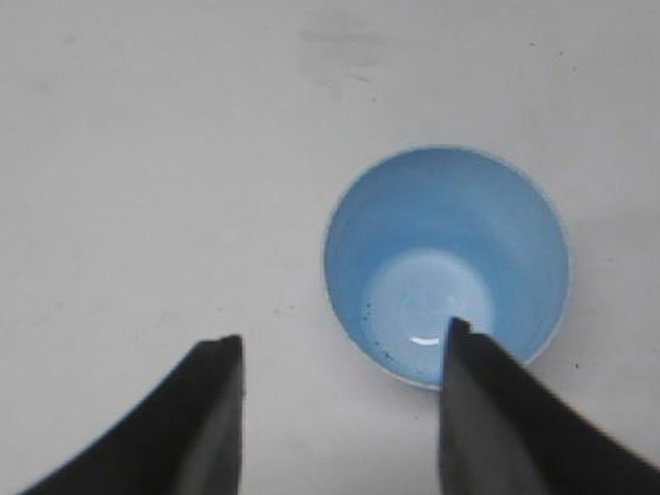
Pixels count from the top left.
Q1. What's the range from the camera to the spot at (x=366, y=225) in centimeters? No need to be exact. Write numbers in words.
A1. Twenty-eight centimetres

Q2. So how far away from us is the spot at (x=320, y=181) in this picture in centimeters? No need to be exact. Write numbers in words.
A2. Thirty-three centimetres

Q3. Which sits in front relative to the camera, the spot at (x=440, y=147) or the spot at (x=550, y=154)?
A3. The spot at (x=440, y=147)

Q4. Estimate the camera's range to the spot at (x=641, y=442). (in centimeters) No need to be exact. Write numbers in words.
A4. Twenty-nine centimetres

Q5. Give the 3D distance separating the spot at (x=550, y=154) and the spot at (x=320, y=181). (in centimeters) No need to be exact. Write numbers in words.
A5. Ten centimetres

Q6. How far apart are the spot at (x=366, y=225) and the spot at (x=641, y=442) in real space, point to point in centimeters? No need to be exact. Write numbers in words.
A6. Thirteen centimetres

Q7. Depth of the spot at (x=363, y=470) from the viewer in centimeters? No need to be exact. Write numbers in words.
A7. Twenty-nine centimetres

